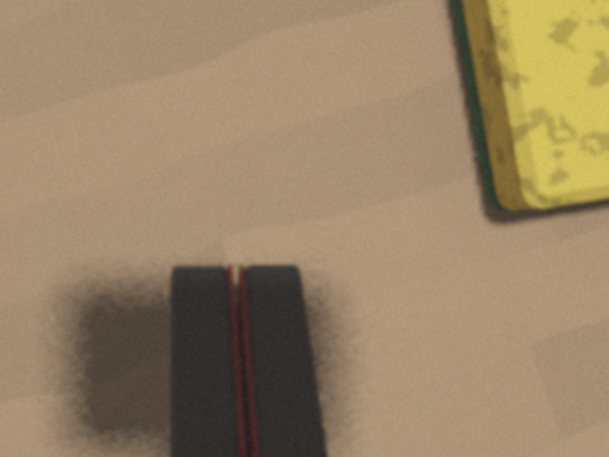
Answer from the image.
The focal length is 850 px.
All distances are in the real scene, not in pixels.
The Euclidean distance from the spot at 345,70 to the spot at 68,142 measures 5.6 centimeters.
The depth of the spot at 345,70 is 16.8 centimeters.
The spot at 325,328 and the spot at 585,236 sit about 5.2 centimeters from each other.
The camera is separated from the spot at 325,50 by 16.8 centimeters.
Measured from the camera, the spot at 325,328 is 16.8 centimeters away.
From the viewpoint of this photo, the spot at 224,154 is 16.7 centimeters away.
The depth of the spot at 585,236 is 17.1 centimeters.
